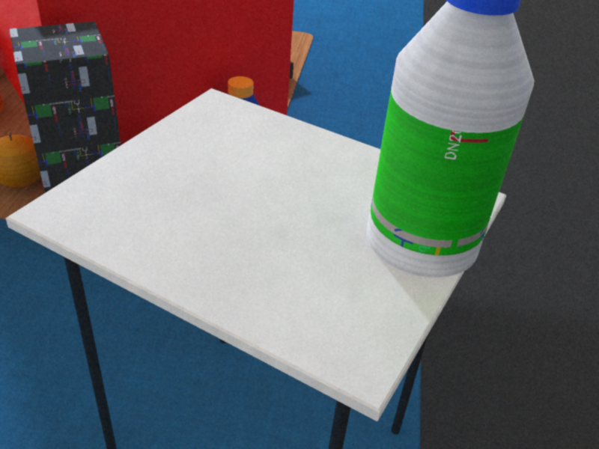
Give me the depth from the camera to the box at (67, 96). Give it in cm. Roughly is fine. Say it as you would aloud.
fifty-nine centimetres
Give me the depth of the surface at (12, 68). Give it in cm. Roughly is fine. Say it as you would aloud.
eighty-eight centimetres
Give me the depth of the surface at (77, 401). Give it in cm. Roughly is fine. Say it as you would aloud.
fifty-three centimetres
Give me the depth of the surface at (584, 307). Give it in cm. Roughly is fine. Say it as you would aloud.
one hundred seventy-six centimetres
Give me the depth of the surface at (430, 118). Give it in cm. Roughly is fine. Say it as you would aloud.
twenty-seven centimetres
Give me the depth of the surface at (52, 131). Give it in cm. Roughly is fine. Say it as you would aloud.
sixty centimetres
